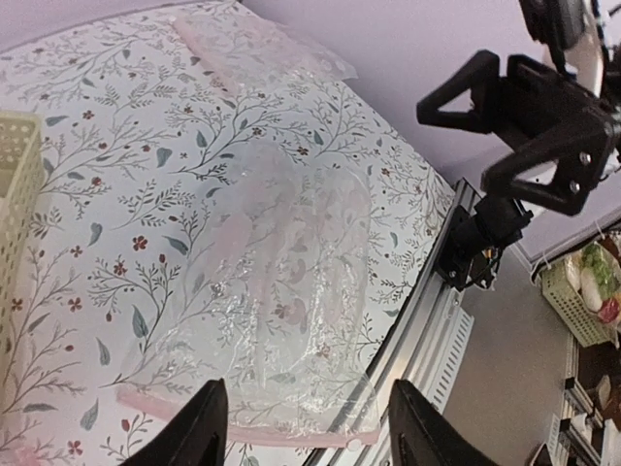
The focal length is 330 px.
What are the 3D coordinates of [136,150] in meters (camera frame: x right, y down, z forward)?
(-0.209, -0.095, 0.360)

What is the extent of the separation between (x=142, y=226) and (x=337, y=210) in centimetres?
26.1

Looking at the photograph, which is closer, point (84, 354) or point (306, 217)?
point (84, 354)

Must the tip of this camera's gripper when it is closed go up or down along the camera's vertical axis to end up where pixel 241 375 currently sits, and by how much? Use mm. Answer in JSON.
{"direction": "down", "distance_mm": 90}

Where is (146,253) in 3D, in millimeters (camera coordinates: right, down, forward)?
(-165, 26, 311)

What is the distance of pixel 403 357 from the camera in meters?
0.39

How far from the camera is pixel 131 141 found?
36.3 cm

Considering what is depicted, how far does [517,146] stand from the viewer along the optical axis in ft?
0.67

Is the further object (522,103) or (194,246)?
(194,246)

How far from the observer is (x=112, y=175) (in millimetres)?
331

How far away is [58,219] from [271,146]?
0.989ft

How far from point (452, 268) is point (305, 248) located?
0.27m

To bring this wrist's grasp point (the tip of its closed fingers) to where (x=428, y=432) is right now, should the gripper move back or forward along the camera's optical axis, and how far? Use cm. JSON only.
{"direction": "back", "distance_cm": 3.1}

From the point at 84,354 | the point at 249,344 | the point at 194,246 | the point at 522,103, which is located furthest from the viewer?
the point at 194,246

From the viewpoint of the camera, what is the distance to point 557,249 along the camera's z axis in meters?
0.64

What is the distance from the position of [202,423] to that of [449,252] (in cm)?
52.7

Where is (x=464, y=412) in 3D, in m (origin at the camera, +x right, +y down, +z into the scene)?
(0.226, 0.264, 0.390)

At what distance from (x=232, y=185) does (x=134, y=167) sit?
0.12 metres

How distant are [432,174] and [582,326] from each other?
57.8cm

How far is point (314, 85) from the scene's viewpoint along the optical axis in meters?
0.61

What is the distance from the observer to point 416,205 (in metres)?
0.56

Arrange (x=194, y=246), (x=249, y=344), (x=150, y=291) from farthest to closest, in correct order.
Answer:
1. (x=194, y=246)
2. (x=249, y=344)
3. (x=150, y=291)

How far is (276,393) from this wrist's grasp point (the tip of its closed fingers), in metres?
0.24

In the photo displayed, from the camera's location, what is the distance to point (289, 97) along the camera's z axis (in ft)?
1.80

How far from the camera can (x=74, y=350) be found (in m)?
0.23

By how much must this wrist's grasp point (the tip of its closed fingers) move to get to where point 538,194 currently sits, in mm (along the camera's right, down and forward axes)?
(132, -71, 64)

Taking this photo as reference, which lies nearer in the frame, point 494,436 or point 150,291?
point 150,291
